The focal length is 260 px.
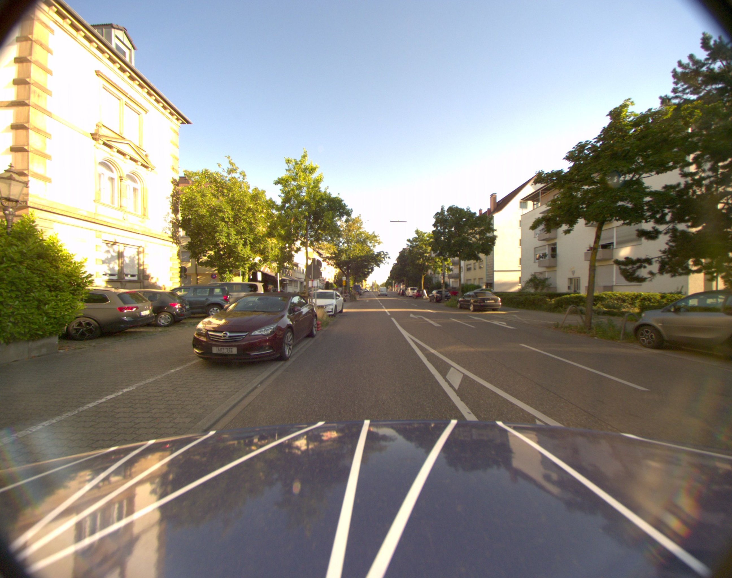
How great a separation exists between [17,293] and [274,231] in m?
8.17

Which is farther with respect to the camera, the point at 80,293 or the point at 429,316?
the point at 429,316

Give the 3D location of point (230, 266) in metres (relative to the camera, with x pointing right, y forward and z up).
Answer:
(-10.07, 18.94, 1.85)

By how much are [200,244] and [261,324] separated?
16.7 metres

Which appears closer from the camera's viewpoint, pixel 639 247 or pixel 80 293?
pixel 80 293

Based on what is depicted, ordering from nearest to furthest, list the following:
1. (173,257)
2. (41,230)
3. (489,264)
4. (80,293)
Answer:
1. (80,293)
2. (41,230)
3. (173,257)
4. (489,264)

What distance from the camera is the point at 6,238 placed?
17.6 feet

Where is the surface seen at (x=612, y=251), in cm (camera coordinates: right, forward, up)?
(1872, 1959, 310)

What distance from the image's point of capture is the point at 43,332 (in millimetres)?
5242

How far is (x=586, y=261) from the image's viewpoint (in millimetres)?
22003

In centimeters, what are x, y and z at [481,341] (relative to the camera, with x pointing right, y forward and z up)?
(351, 790, -153)

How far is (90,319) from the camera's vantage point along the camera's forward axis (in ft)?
23.3

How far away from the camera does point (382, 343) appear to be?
25.3 ft

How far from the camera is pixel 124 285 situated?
1351 cm

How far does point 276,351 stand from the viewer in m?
5.01

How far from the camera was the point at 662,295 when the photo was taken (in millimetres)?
15559

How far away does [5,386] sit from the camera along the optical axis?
4227 mm

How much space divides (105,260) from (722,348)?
21762 mm

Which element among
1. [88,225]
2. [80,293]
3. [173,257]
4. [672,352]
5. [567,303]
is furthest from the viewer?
[173,257]

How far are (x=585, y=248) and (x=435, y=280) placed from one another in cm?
4913

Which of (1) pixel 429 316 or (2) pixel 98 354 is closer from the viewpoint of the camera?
(2) pixel 98 354

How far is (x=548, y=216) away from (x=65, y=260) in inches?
594

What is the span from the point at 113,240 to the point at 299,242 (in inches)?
378
